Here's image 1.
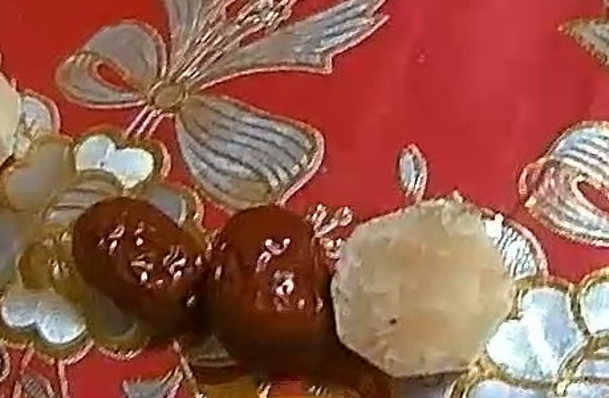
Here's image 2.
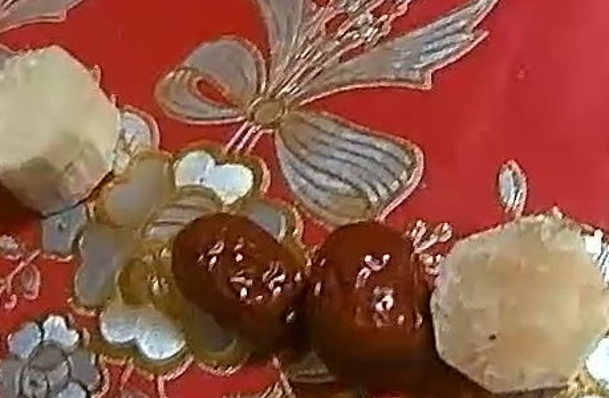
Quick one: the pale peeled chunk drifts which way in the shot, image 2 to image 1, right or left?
Left.
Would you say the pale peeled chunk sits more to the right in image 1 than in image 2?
No.
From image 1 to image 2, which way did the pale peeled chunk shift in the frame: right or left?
Right.
